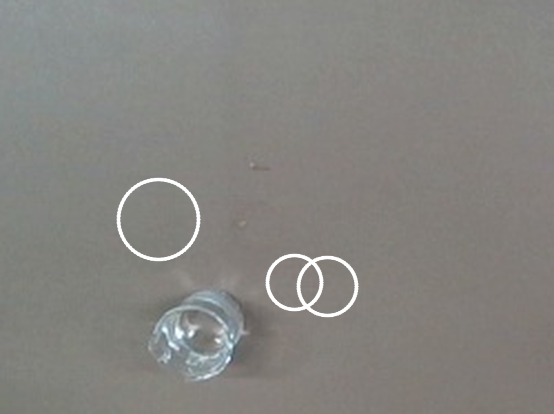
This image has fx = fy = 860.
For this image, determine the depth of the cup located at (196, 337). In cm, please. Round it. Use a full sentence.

The picture puts the cup located at (196, 337) at a depth of 59cm.

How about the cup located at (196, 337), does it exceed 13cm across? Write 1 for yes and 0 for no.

0

